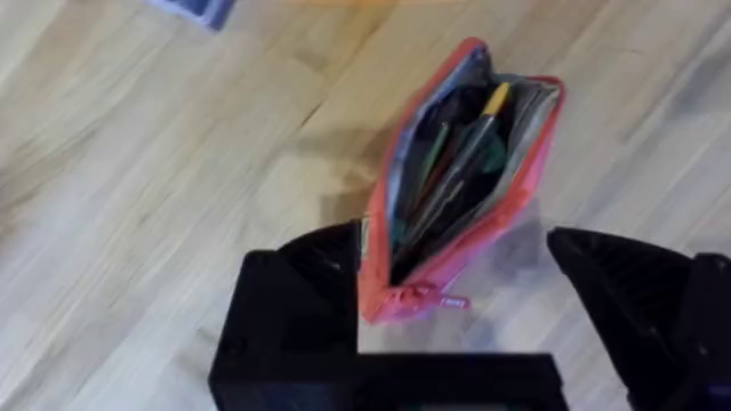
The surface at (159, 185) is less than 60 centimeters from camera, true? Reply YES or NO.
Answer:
YES.
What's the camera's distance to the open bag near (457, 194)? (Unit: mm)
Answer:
325 millimeters.
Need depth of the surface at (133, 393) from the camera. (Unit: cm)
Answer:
37.5 centimeters.
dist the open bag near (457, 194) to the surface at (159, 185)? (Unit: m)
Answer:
0.260 meters.
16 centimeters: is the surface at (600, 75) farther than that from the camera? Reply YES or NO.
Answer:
YES.
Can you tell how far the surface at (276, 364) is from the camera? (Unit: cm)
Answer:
11.8 centimeters.
